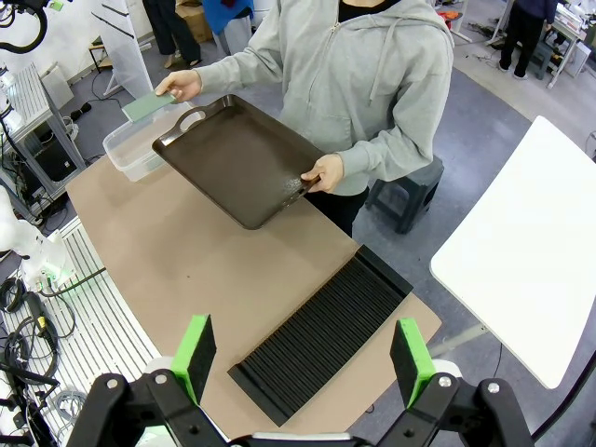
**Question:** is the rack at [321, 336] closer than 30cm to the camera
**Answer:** Nope

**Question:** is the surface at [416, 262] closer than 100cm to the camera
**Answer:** Nope

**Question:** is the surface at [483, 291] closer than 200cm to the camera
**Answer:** Yep

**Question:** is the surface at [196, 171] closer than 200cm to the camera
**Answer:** Yep

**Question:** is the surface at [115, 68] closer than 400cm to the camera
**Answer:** Yep

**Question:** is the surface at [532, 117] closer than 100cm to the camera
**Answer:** Nope

